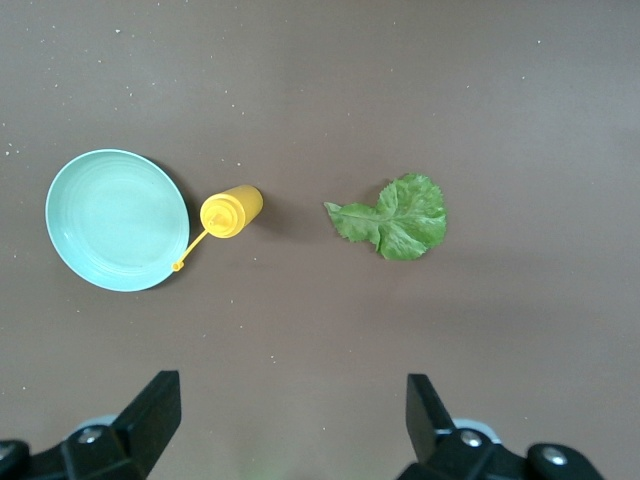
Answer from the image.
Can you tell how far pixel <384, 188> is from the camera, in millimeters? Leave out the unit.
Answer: 529
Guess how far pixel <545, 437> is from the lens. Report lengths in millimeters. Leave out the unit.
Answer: 622
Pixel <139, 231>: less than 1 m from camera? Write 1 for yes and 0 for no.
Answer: 1
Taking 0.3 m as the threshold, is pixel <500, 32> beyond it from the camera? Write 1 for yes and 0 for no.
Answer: 1
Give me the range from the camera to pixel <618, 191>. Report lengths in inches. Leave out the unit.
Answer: 20.9
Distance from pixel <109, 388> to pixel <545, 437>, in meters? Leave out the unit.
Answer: 0.709
